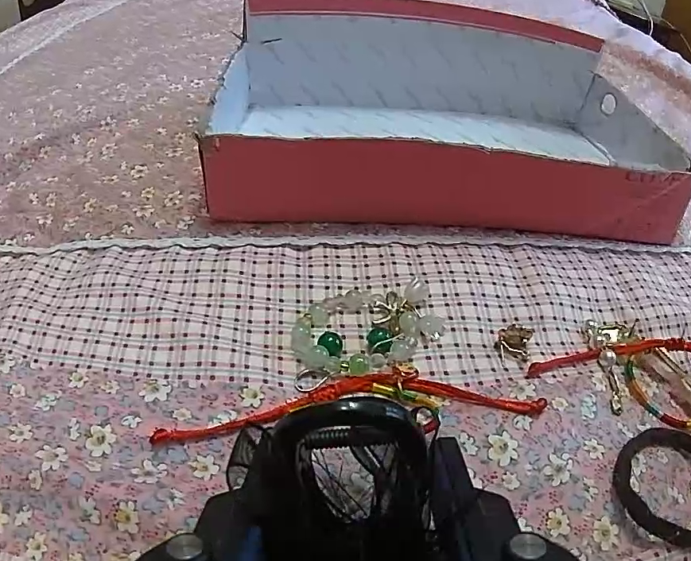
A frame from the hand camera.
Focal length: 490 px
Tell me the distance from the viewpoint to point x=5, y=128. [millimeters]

322 mm.

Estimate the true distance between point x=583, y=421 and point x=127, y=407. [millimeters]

168 mm.

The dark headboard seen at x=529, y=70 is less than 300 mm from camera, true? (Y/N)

No dark headboard visible.

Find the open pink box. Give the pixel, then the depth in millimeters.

x=440, y=195, 229 mm

